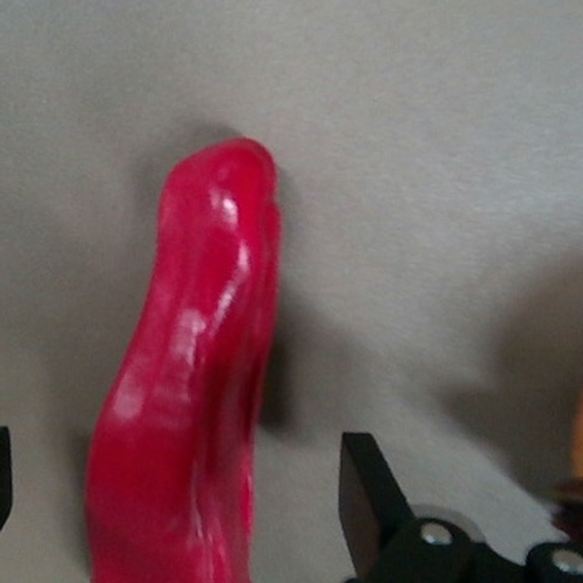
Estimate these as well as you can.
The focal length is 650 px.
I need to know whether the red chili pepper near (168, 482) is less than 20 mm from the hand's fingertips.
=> No
